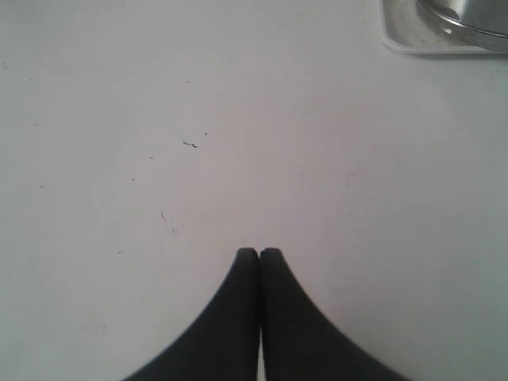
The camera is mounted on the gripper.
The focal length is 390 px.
How far is the white tray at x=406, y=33 from the end effector fingertips? roughly 350 mm
